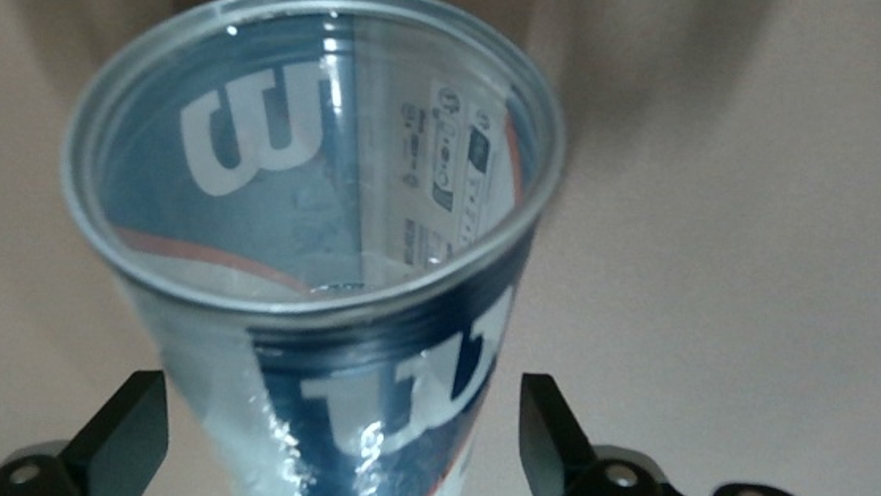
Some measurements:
Operator: lateral/vertical alignment correction for the cup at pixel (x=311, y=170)
Answer in cm. Positive means right and up.
Robot: -0.7, 6.5
Operator: Let me know the depth of the cup. Answer in cm.
Robot: 14.7
